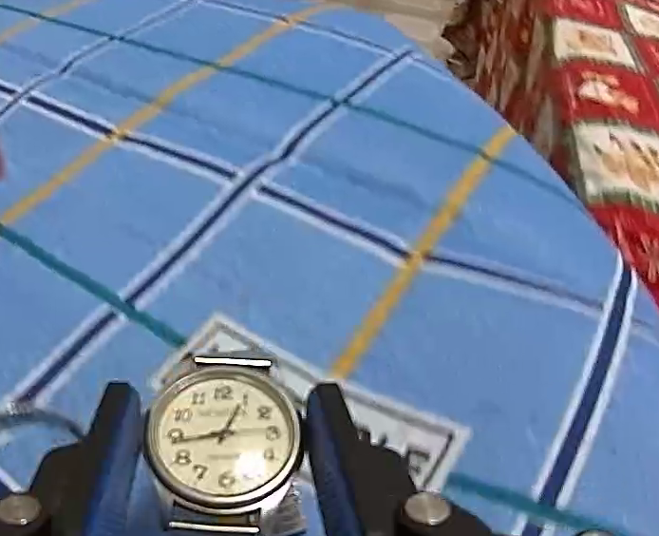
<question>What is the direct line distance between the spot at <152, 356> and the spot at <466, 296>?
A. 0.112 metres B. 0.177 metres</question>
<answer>A.</answer>
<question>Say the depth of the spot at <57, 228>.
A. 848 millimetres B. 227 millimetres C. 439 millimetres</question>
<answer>B.</answer>
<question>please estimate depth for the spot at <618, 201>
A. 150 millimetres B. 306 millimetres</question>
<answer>B.</answer>
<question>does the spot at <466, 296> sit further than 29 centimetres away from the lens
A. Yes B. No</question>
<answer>B.</answer>
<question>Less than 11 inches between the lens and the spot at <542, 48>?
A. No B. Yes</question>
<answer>A.</answer>
